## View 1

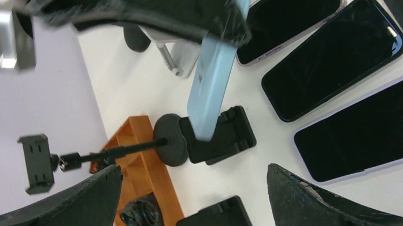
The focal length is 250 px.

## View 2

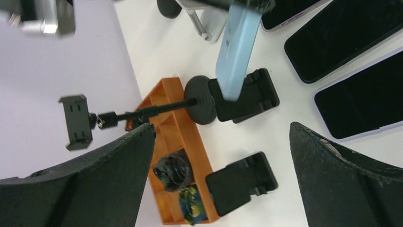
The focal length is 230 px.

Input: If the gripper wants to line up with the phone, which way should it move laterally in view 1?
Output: right
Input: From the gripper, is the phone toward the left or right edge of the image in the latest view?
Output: right
